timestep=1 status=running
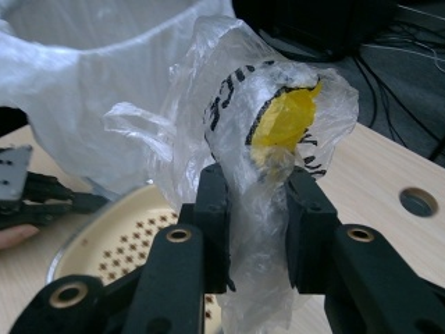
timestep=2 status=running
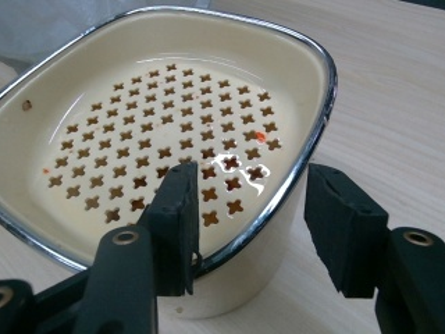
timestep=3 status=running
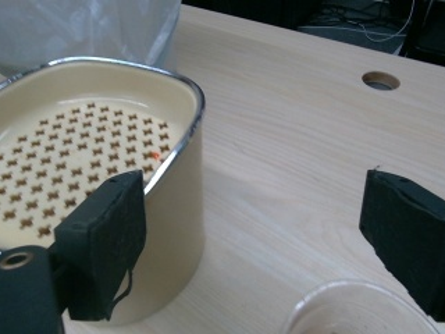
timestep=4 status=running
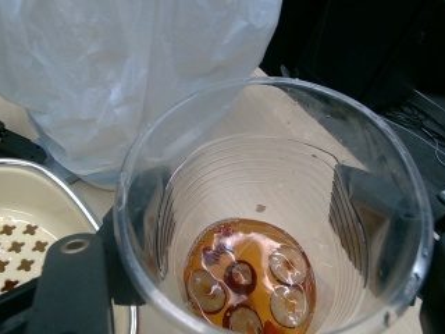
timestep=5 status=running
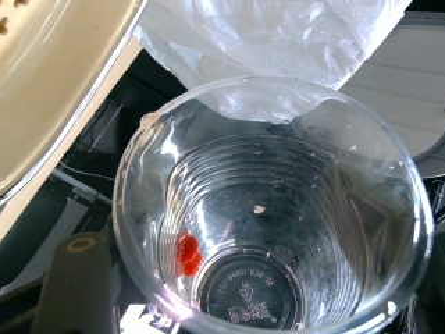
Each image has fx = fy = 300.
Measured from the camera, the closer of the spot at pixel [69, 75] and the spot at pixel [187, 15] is the spot at pixel [69, 75].
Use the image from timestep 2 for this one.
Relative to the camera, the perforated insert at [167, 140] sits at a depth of 14.7 cm.
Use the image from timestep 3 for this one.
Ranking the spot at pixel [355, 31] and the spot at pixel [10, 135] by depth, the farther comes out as the spot at pixel [355, 31].
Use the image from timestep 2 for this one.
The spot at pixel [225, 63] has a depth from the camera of 17.5 cm.
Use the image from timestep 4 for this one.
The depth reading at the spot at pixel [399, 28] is 137.3 cm.
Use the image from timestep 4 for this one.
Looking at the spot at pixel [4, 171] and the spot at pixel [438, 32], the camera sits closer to the spot at pixel [4, 171].
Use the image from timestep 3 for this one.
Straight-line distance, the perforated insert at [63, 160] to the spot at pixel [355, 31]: 214.3 cm.
